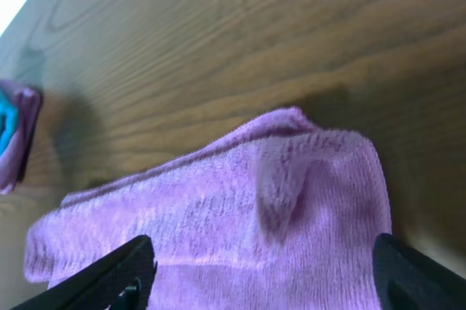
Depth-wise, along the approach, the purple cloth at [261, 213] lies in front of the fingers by 3.9 centimeters.
